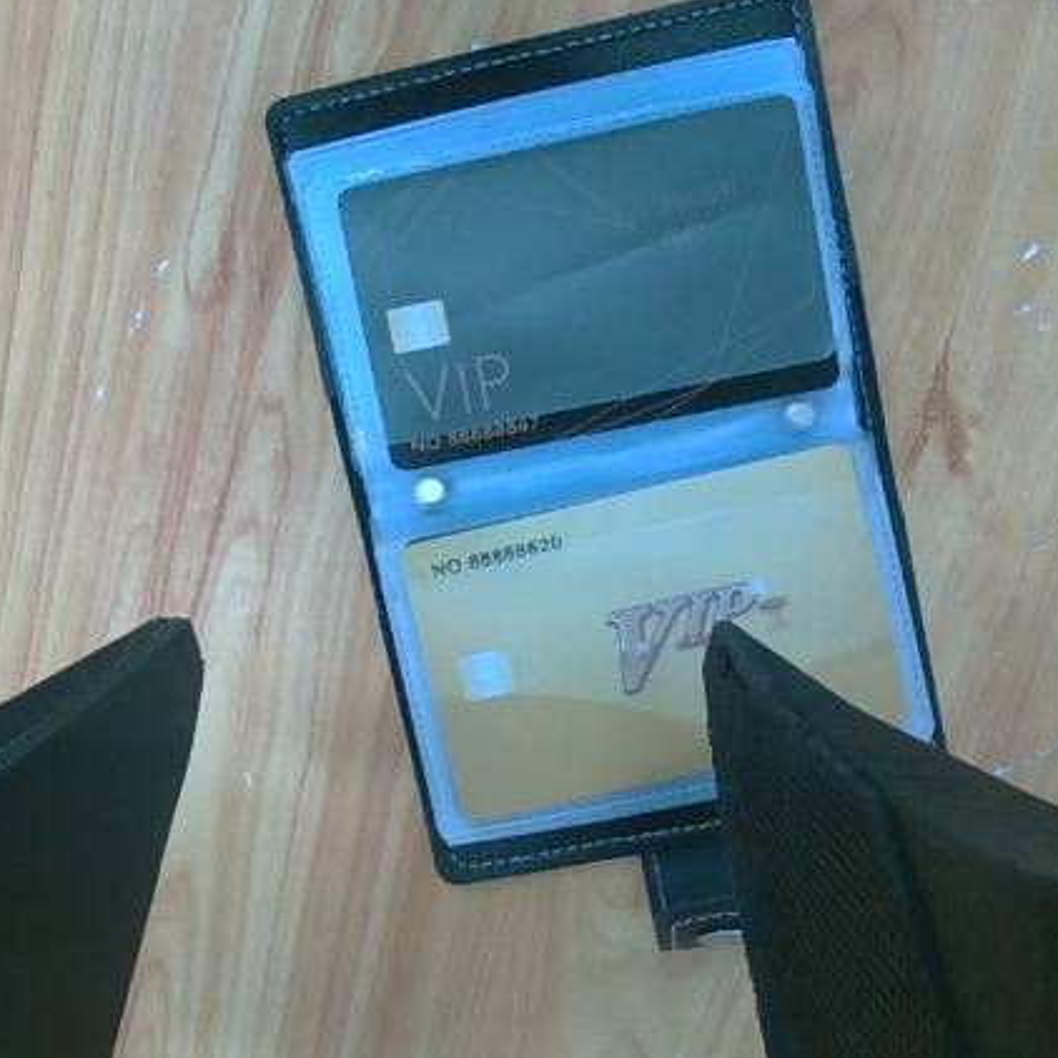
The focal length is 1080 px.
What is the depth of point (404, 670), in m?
0.203
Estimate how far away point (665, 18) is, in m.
0.199
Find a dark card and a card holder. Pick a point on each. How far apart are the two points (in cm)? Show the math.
Dark card: at (607, 259), depth ~ 19.9 cm
Card holder: at (532, 81), depth ~ 19.9 cm
Gap in the image plane ~ 3.6 cm
Depth gap = 19.9 - 19.9 = 0.0 cm
Distance = sqrt(gap in the image plane**2 + depth gap**2) = sqrt(3.6**2 + 0.0**2) = 3.6 cm
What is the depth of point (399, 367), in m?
0.204
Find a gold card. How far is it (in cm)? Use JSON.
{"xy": [658, 713], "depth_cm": 20.0}
